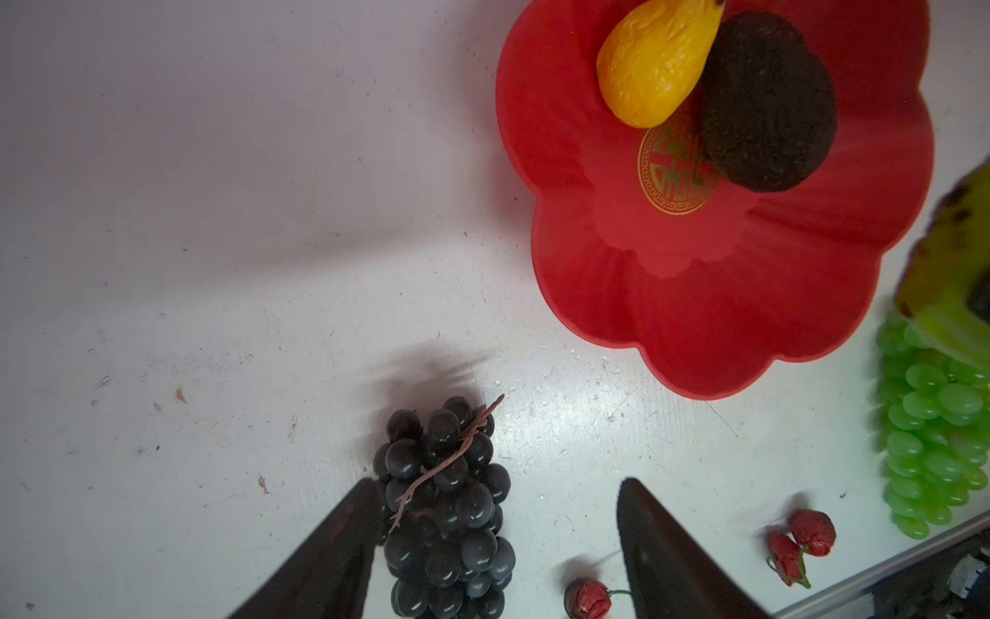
Should a stitched panorama frame go on the right or left edge to reveal more space on the side of the gripper opposite the avocado?
left
The fruit bowl located at (709, 274) would end up on which side, left or right, if the picture were turned through 360°?
right
Sweeping left in the camera image, does the gripper travel toward or away from the avocado?
away from
